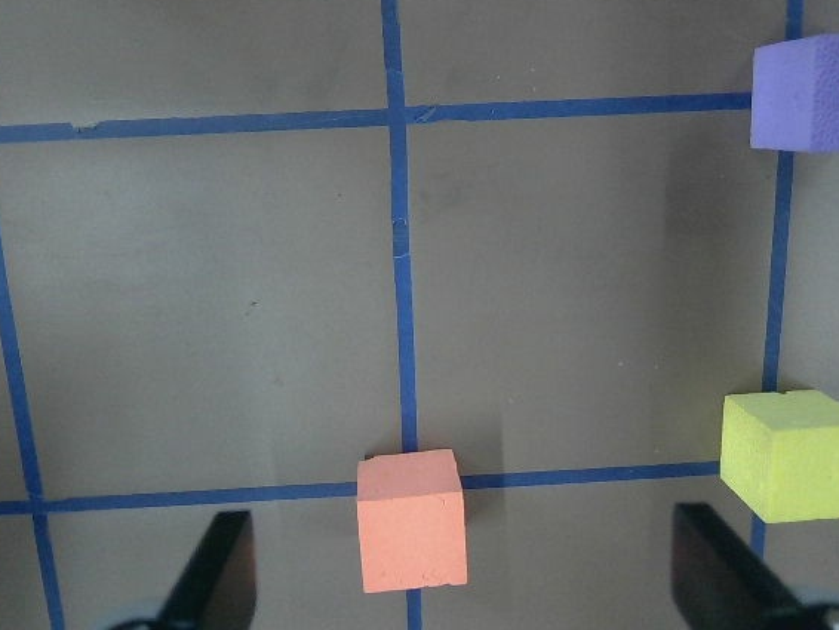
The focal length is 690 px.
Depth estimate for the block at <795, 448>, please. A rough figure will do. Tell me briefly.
It's about 16 inches away.
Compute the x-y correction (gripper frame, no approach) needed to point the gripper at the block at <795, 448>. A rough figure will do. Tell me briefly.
You'd move 8 inches to the right and 3 inches down.
